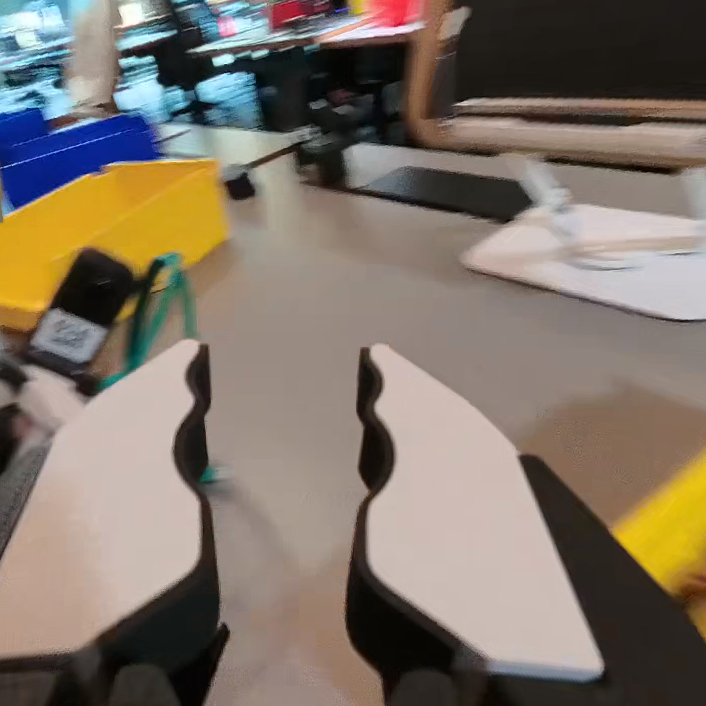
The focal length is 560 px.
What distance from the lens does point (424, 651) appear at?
68mm

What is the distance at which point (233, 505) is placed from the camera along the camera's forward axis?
14.47 inches

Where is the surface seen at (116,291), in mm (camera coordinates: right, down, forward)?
(-169, -41, 375)

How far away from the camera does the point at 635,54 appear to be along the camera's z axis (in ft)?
1.360

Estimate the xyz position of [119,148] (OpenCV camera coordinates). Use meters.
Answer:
(-0.418, -0.352, 0.953)

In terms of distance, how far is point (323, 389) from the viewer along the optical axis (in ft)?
1.511

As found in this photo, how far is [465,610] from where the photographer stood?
70 mm

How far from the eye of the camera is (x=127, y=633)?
0.200 feet

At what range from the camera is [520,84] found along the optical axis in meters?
0.468

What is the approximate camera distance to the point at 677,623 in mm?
72

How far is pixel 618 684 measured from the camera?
0.064 metres
